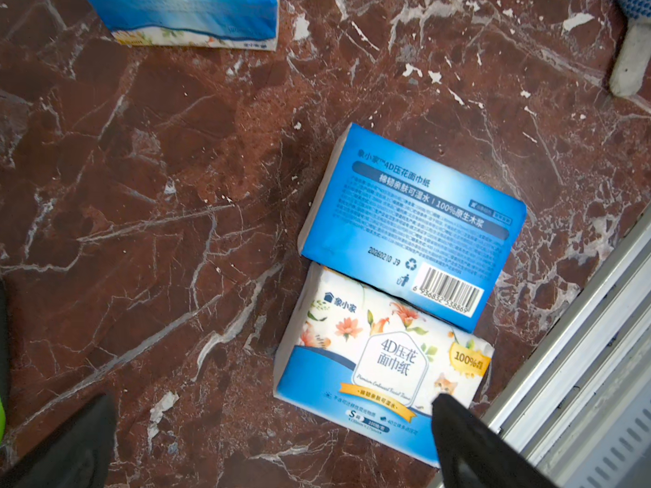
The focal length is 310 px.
- distance camera the point at (x=495, y=124)
Answer in meters. Digits only.
= 0.302
- is the camera less than 0.1 m away from the point at (x=18, y=298)
= no
- How far is the point at (x=495, y=124) away from the point at (x=647, y=99)? Answer in meters. Digits only.
= 0.138
